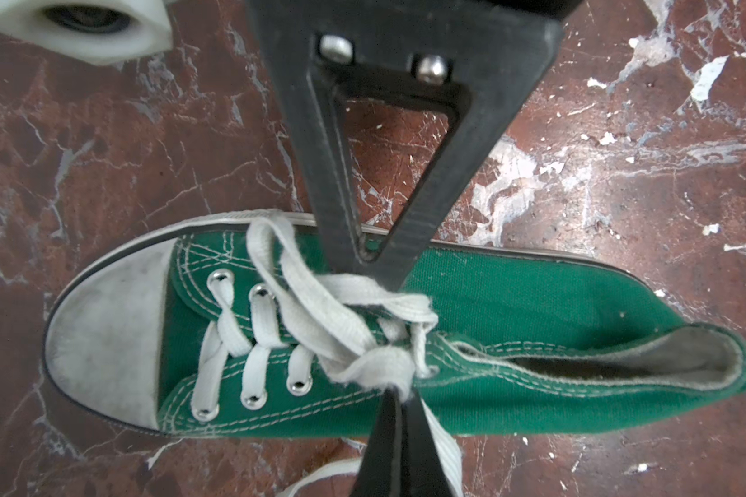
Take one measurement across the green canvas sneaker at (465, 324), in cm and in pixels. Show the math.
Actual size ≈ 23.7 cm
Endpoints: (49, 324), (706, 324)
Size in the image = 706 − 49 = 657 px
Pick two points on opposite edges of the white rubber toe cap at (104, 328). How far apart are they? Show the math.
Actual size ≈ 4.5 cm
Endpoints: (50, 323), (161, 334)
Size in the image = √((161 − 50)² + (334 − 323)²) = 112 px
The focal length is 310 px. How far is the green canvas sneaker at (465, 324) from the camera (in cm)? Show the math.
Distance from the camera = focal length × actual size / size in the image = 310 × 23.7 / 657 = 11.2 cm
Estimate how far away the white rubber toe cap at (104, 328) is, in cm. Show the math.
Distance from the camera = focal length × actual size / size in the image = 310 × 4.5 / 112 = 12.5 cm
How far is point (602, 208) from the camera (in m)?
0.158
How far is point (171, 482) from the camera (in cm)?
15.4
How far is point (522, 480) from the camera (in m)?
0.152
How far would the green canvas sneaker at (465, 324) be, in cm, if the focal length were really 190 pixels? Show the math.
Distance from the camera = focal length × actual size / size in the image = 190 × 23.7 / 657 = 6.9 cm
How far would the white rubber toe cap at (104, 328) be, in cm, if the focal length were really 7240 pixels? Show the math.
Distance from the camera = focal length × actual size / size in the image = 7240 × 4.5 / 112 = 290.9 cm
